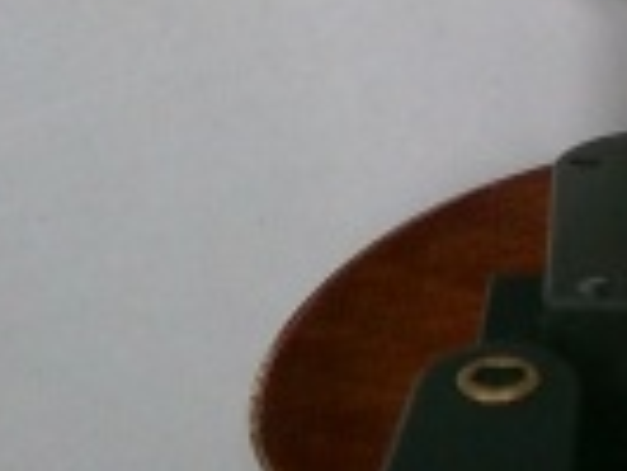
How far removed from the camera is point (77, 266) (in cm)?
13.4

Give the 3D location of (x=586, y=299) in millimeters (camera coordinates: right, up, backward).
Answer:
(19, -5, -70)

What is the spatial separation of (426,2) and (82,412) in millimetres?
63

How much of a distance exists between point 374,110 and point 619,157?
44 mm

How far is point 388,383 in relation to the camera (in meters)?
0.106

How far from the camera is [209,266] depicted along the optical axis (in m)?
0.130

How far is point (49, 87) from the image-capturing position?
0.466 feet

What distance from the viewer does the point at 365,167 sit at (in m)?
0.127

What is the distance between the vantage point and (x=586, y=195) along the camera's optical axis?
0.274ft

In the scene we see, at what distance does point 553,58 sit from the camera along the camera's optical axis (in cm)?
12.4

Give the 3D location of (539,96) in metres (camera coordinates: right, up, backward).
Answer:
(0.028, 0.017, -0.123)

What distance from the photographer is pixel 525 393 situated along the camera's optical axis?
0.066 metres

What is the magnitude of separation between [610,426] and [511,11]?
7.1 centimetres

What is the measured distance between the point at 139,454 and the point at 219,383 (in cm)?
1.1

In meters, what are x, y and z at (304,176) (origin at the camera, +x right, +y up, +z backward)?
(-0.001, 0.007, -0.129)

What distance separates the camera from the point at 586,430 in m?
0.070

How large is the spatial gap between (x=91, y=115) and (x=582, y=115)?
0.203ft

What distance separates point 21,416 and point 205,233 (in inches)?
1.13
